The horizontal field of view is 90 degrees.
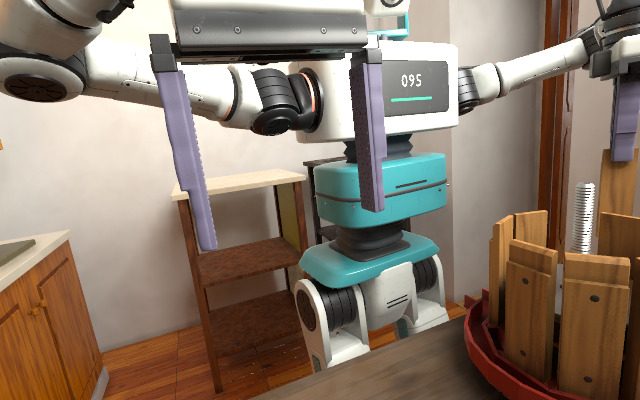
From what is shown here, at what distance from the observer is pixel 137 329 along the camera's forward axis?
200.6 cm

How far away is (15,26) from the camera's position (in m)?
0.277

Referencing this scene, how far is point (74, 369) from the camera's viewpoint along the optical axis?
4.435 ft

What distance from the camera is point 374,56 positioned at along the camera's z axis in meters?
0.247

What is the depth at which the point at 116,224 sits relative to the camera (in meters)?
1.874

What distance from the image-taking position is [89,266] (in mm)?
1854

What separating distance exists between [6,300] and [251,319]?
1.034 meters

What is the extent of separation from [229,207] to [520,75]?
176.9 cm

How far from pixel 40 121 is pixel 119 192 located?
1.661 ft

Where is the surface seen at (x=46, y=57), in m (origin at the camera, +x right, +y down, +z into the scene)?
(-0.264, -0.137, 0.308)

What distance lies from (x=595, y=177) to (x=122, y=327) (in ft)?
8.361

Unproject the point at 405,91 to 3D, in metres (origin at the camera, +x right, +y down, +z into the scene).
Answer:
(0.155, -0.197, 0.579)

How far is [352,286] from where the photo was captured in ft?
2.424

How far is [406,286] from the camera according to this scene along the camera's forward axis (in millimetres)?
748

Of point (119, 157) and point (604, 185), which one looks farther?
point (119, 157)

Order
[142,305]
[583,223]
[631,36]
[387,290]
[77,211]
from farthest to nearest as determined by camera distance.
[142,305] → [77,211] → [387,290] → [631,36] → [583,223]

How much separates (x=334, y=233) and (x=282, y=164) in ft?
2.028

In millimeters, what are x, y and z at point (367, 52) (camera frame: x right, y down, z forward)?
(36, -113, 244)

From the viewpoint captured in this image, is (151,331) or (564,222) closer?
(151,331)

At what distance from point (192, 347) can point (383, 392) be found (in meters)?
1.857

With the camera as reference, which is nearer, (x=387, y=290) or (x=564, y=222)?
(x=387, y=290)

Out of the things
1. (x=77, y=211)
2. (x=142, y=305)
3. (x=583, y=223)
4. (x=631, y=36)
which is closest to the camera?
(x=583, y=223)

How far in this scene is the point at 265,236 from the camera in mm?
2231
